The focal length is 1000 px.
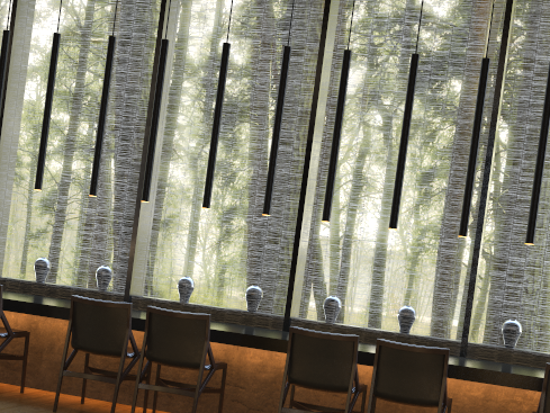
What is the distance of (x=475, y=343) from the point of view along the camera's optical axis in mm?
8215

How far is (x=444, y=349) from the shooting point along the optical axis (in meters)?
6.25

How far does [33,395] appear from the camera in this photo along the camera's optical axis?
24.3ft

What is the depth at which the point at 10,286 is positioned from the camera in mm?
9272

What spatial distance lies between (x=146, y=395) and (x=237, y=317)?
1.70m

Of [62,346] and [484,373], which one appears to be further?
[62,346]

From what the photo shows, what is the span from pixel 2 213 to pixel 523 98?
15.8ft

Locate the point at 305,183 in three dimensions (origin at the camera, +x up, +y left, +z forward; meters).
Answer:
(0.19, -0.26, 8.62)

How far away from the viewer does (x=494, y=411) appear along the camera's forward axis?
22.7 feet

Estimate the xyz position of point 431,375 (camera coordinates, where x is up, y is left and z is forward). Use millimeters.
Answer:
(-1069, -988, 6295)

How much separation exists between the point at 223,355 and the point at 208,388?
0.51m

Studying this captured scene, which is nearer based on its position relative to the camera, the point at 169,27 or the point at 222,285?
the point at 169,27

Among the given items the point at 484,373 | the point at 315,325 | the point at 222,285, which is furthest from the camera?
the point at 222,285

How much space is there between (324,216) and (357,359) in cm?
131

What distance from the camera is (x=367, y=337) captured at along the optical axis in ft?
27.6

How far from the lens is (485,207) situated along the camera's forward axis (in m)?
8.25

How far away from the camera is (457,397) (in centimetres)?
697

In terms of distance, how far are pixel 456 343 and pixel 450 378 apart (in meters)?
1.29

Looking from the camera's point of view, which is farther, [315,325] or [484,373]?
[315,325]

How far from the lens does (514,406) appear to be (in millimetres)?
6878

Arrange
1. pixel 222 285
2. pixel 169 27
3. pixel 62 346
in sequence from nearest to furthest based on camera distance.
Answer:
1. pixel 62 346
2. pixel 169 27
3. pixel 222 285

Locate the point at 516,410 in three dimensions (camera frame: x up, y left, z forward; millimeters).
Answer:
(-1406, -1665, 6874)

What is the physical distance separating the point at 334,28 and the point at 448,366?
338 centimetres
